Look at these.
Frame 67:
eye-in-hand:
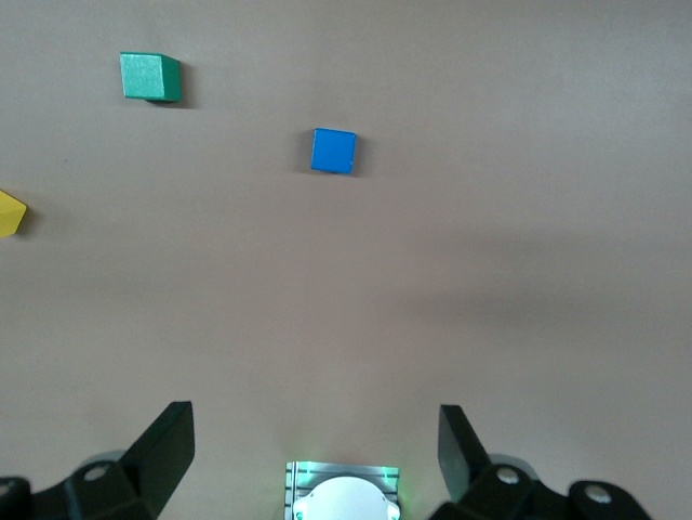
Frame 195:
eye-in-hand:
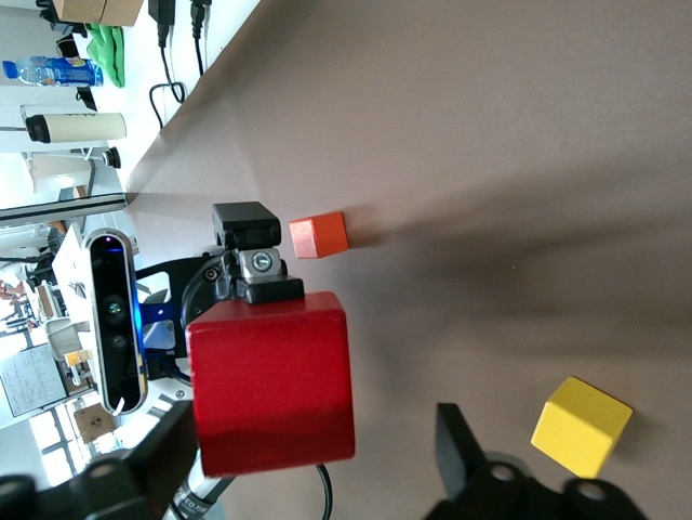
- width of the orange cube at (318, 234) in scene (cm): 6.8
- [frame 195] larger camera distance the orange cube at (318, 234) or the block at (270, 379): orange cube
